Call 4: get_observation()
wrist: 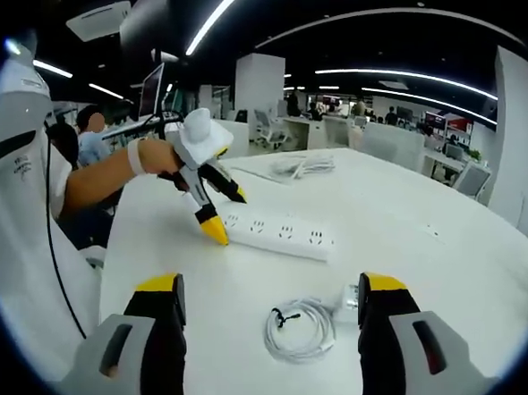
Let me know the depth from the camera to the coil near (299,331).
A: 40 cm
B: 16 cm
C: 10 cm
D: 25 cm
B
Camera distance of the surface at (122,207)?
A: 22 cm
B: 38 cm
B
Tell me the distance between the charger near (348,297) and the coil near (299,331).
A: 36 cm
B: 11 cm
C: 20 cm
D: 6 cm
D
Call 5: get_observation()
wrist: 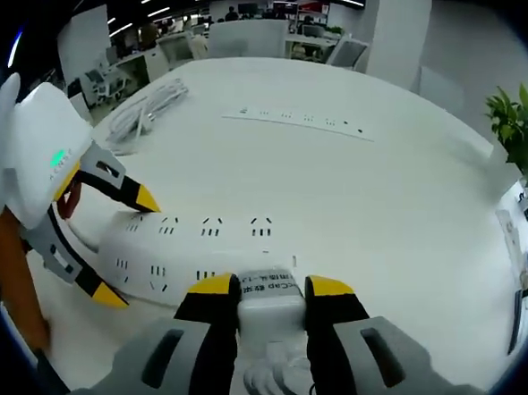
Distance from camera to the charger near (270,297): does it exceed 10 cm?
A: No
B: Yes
A
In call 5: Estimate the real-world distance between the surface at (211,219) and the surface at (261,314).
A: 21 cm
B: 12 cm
B
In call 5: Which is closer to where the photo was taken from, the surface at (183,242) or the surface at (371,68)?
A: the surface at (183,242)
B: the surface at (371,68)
A
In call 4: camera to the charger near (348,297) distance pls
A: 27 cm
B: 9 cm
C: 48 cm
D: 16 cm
D
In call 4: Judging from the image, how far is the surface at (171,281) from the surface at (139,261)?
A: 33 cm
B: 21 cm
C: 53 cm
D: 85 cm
B
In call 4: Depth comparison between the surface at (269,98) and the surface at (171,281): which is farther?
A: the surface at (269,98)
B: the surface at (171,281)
A
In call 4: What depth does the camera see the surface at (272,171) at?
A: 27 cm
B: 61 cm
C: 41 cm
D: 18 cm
B
